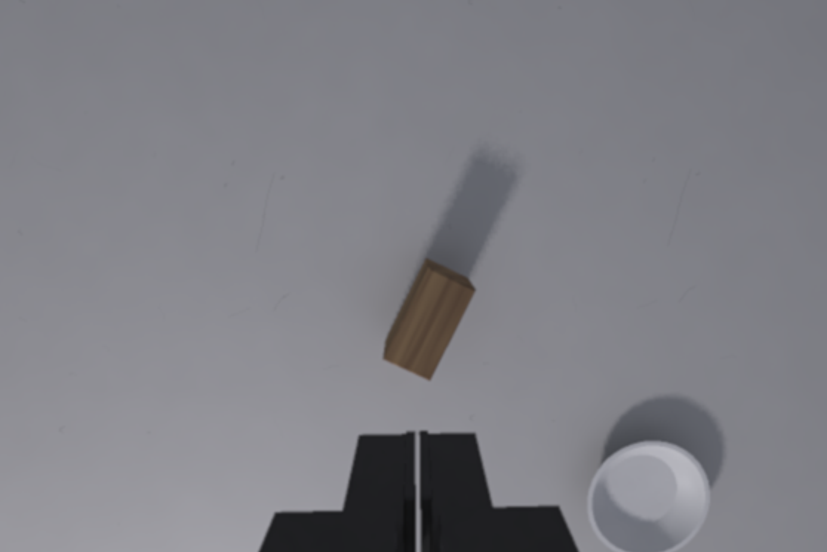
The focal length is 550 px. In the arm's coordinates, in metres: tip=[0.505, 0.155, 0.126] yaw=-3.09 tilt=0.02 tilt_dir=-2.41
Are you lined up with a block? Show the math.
Block: pixel (429, 319)
Where the gripper would land: (411, 314)
Error right in the image ≈ 0.010 m
Error up in the image ≈ -0.004 m
Image right, in the arm's axes = (cos(yaw), sin(yaw)) = (cos(-3.09), sin(-3.09)) = (-0.999, -0.052)
Image up, in the arm's axes = (-sin(yaw), cos(yaw)) = (0.052, -0.999)
Move = error right × image right + error up × image up = 0.010 × (-0.999, -0.052) + (-0.004) × (0.052, -0.999) = (-0.010, 0.003) m
New position = tip + move = (0.505, 0.155) + (-0.010, 0.003) = (0.495, 0.158) m
Distance to move = √((-0.010)² + 0.003²) = 0.010 m
Lined up (within 0.02 m)? 0.010 < 0.02, so yes
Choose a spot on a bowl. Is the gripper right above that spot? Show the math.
Bowl: pixel (648, 500)
Where the gripper would land: (411, 314)
Error right in the image ≈ 0.156 m
Error up in the image ≈ -0.136 m
Image right, in the arm's axes = (cos(yaw), sin(yaw)) = (cos(-3.09), sin(-3.09)) = (-0.999, -0.052)
Image up, in the arm's axes = (-sin(yaw), cos(yaw)) = (0.052, -0.999)
Move = error right × image right + error up × image up = 0.156 × (-0.999, -0.052) + (-0.136) × (0.052, -0.999) = (-0.163, 0.128) m
New position = tip + move = (0.505, 0.155) + (-0.163, 0.128) = (0.342, 0.283) m
Distance to move = √((-0.163)² + 0.128²) = 0.207 m
Lined up (within 0.02 m)? 0.207 ≥ 0.02, so no
